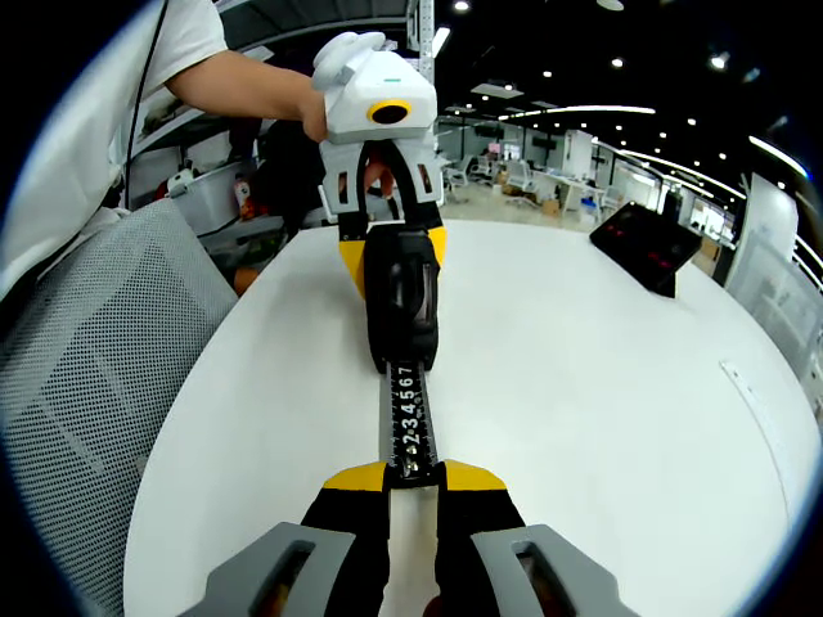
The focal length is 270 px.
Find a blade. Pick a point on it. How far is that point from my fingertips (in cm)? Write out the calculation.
Where the fingertips would meet: pixel (423, 450), depth ≈ 12.5 cm
Blade: pixel (413, 433), depth ≈ 13.0 cm
Ahead = object depth − fingertip depth = 13.0 − 12.5 = 0.5 cm
Right of the fingertips ≈ -0.5 cm
Down from the fingertips ≈ -0.8 cm
Straight-line distance = √(ahead² + right² + down²) = √(0.5² + (-0.5)² + (-0.8)²) = 1.1 cm
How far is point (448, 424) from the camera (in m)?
0.157
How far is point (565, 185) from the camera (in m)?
3.359
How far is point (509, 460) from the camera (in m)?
0.133
